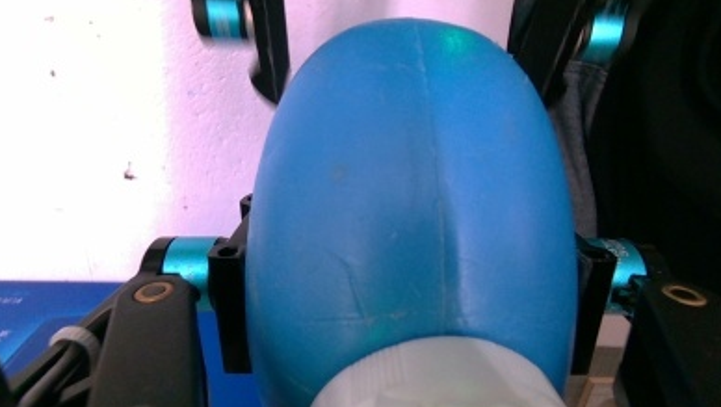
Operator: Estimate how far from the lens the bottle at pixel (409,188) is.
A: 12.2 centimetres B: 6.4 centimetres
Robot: B: 6.4 centimetres
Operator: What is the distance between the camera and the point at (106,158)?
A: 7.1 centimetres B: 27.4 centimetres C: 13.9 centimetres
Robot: B: 27.4 centimetres
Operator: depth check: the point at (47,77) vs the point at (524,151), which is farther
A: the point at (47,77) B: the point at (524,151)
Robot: A: the point at (47,77)
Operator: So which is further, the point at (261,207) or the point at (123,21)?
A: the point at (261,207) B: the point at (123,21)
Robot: B: the point at (123,21)
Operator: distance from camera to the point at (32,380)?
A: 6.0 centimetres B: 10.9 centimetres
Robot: A: 6.0 centimetres
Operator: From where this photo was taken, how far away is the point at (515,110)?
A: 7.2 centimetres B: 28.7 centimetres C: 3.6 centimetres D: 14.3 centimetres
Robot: A: 7.2 centimetres
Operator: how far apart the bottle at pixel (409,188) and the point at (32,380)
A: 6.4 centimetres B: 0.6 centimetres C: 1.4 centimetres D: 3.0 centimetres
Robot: A: 6.4 centimetres
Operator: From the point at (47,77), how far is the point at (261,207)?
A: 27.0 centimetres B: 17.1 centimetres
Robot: A: 27.0 centimetres
